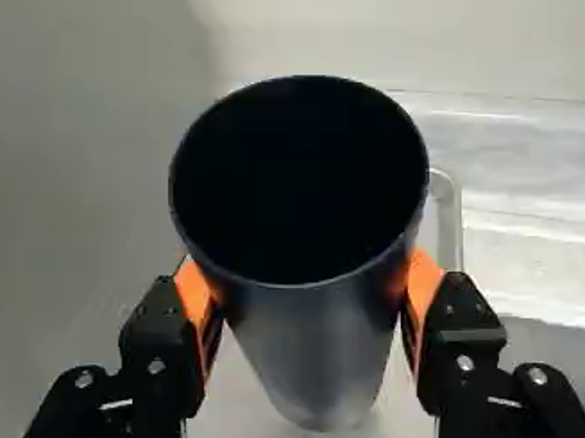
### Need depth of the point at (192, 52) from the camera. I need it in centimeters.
34.0 centimeters

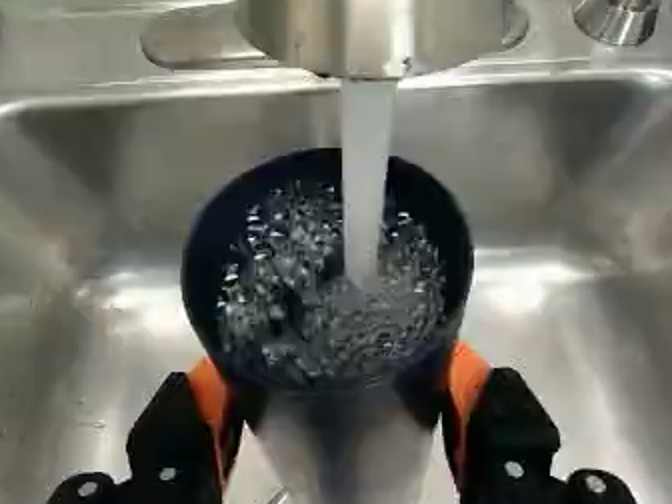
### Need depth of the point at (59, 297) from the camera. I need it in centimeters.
40.3 centimeters

